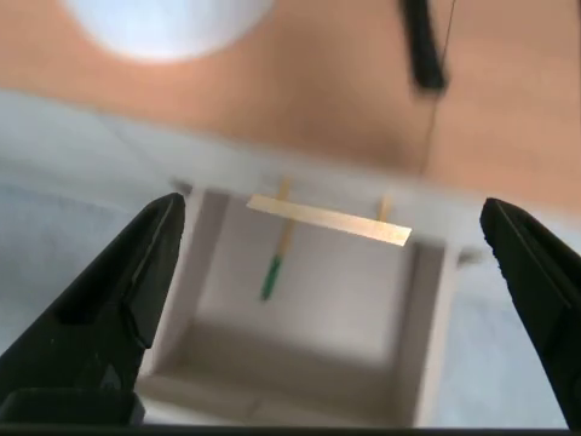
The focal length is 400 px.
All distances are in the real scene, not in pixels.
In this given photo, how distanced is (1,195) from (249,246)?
30.05 inches

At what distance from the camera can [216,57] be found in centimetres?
23.9

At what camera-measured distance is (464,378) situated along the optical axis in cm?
86.6

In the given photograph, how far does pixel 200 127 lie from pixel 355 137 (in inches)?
3.59

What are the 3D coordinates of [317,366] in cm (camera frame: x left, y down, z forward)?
(-4.1, 22.1, 58.4)

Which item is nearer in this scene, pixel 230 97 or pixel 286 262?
pixel 230 97

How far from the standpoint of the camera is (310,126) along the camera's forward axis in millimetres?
228

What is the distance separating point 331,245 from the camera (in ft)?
1.981

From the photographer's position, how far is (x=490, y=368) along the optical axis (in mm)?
867

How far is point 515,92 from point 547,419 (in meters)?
0.935

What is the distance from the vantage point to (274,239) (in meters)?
0.611

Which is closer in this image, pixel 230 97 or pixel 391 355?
pixel 230 97

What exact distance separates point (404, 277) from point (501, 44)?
402 mm

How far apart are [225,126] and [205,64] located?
0.042 meters

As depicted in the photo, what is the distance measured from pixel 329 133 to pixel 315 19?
0.249 feet

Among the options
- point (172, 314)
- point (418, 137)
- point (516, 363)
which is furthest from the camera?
point (516, 363)

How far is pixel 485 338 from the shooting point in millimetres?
876

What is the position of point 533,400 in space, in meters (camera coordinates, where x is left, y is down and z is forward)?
(-0.548, 0.412, 0.859)

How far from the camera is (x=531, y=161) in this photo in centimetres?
22.2

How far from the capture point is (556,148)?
0.733ft

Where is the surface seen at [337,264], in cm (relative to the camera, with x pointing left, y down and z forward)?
(-7.2, 7.1, 60.0)

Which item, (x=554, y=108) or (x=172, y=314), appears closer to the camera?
(x=554, y=108)

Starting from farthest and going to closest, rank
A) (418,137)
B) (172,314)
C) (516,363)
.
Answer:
(516,363), (172,314), (418,137)
